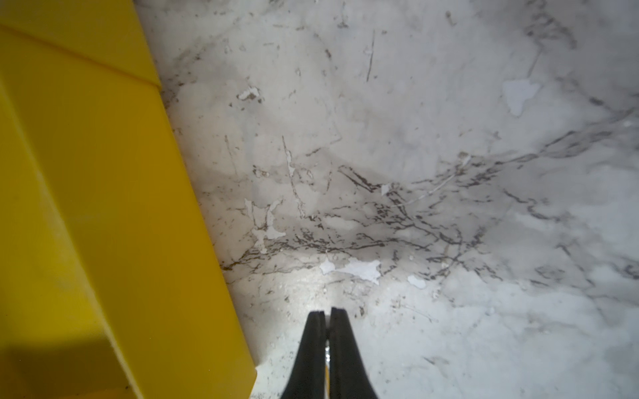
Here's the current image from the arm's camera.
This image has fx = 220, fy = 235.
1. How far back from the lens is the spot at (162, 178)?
about 10.0 centimeters
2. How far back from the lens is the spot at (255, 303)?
about 13.2 centimeters
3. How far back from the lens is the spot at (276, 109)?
about 11.3 centimeters
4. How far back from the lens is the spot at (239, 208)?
about 12.4 centimeters
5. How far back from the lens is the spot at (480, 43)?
about 10.0 centimeters
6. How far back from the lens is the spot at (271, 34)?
about 10.8 centimeters
